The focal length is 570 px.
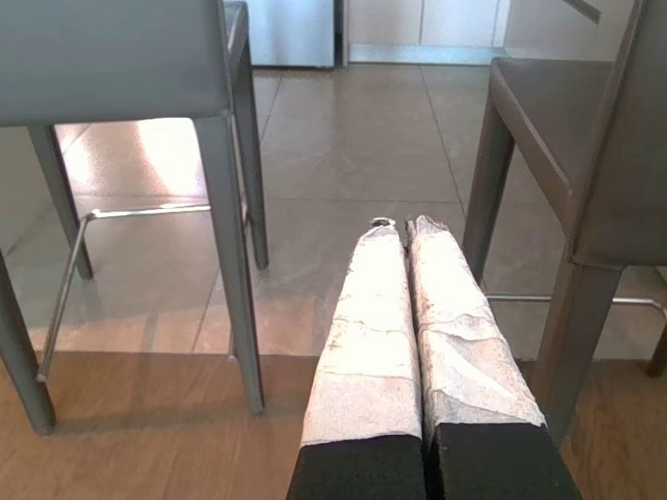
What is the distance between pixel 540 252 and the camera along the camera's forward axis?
1331mm

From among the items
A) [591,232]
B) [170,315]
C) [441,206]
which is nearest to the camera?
[591,232]

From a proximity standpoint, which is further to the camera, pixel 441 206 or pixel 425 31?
pixel 425 31

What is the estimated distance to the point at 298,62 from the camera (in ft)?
8.001

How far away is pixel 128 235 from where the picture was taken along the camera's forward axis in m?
1.388

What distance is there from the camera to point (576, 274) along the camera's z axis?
1.457 ft

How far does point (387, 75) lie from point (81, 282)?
161.1 cm

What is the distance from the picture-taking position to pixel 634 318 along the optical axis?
1.126 meters

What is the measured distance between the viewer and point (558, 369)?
1.614ft

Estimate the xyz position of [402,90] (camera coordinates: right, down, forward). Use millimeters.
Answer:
(274, -624, 2243)

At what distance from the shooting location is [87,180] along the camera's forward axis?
161.9cm

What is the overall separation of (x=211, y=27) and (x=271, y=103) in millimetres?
1557

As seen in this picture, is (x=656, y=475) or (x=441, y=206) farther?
(x=441, y=206)

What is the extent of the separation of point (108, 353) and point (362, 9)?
185.1 cm

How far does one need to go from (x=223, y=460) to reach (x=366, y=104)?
5.063ft

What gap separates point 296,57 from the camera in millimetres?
2424

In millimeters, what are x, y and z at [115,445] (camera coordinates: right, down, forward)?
(-347, 314, 900)

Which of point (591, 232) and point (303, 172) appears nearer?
point (591, 232)

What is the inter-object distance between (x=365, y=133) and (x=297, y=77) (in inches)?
23.80

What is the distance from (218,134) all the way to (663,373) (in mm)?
894

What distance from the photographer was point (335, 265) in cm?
130.1

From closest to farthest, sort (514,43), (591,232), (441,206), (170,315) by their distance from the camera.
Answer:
(591,232) → (170,315) → (441,206) → (514,43)

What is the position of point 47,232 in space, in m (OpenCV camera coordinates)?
(-0.701, -0.042, 1.410)
